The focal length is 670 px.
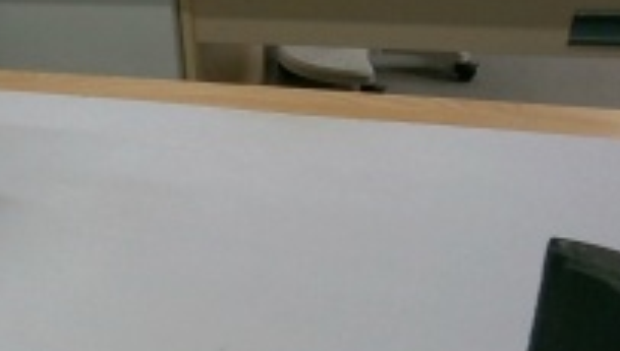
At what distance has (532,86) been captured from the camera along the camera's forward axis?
80.78 inches

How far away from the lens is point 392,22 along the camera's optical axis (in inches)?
58.22

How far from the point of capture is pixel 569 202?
1.134 feet

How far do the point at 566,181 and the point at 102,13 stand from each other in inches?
54.85

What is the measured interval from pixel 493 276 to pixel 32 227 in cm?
21.7

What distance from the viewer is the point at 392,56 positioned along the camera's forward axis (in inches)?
86.19

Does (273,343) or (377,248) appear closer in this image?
(273,343)

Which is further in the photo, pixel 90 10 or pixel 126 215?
pixel 90 10

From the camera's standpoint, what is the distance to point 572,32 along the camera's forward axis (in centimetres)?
141.7

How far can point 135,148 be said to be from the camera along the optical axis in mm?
400

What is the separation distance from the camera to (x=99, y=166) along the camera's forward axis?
0.381 m

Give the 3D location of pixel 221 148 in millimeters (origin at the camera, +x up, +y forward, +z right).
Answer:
(17, 400, -54)

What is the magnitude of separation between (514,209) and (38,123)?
30.2 centimetres

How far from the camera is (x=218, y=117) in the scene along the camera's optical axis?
17.40 inches

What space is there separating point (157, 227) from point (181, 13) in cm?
129.8

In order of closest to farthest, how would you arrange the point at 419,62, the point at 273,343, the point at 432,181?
the point at 273,343
the point at 432,181
the point at 419,62

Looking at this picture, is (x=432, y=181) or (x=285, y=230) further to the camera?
(x=432, y=181)

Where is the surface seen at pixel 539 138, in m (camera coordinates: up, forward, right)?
(0.020, 0.408, 0.126)

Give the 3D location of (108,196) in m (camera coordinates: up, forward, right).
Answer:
(-0.011, 0.347, -0.109)

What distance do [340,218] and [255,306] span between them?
7.9 centimetres

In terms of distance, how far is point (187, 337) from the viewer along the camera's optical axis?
0.251 meters

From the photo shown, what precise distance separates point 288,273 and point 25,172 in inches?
7.22

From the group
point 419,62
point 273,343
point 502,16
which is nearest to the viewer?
point 273,343
